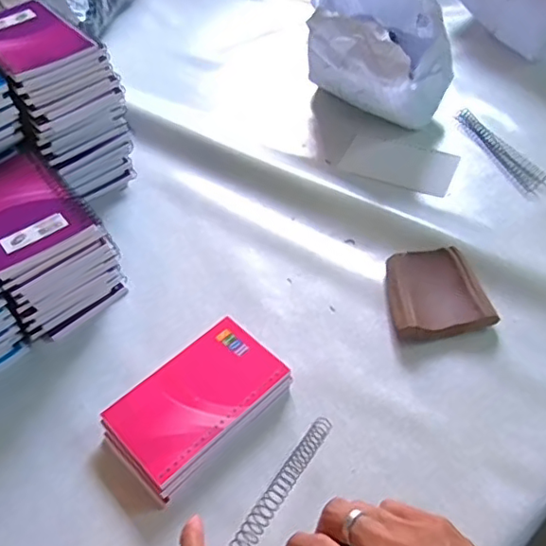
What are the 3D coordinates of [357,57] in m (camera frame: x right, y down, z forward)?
(0.097, -0.248, 0.637)

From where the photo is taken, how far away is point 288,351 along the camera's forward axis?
50.4 centimetres

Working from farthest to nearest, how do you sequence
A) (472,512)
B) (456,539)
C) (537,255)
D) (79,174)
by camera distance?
(79,174) > (537,255) > (472,512) > (456,539)

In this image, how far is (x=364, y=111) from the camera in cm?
69.8

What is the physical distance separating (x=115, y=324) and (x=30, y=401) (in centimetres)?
9.5

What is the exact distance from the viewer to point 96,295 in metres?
0.539

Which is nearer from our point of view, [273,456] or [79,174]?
[273,456]

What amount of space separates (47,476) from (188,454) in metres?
0.115

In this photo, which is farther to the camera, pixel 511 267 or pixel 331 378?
pixel 511 267

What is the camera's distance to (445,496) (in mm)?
414

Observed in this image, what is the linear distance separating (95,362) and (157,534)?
0.162 metres

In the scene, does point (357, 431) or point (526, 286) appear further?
point (526, 286)

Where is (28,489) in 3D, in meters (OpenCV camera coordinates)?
(-0.184, 0.164, 0.443)

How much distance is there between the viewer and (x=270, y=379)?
45.9 cm

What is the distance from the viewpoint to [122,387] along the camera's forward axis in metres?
0.490

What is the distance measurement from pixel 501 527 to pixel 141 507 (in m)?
0.257

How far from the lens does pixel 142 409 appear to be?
44.4cm

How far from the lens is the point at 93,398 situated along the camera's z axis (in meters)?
0.485

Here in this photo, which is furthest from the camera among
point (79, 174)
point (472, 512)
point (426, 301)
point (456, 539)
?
point (79, 174)

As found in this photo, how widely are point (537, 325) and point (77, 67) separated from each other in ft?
1.596

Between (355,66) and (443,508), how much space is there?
471mm

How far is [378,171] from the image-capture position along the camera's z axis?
65.7cm

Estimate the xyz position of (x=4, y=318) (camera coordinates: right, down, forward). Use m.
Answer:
(-0.220, 0.037, 0.475)
